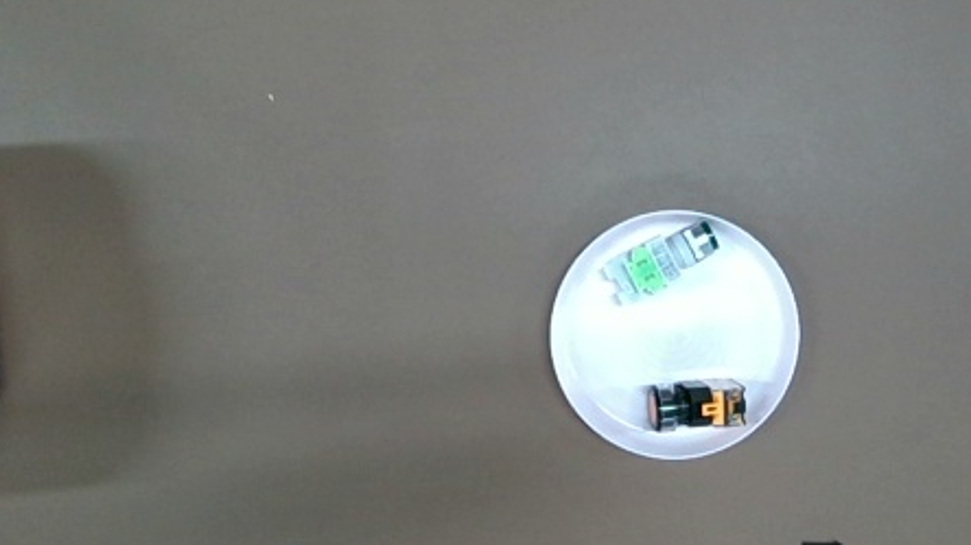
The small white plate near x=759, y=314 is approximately 7 in in width.
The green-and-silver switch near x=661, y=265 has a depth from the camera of 24 in.
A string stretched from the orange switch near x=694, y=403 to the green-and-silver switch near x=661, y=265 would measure 4 in.
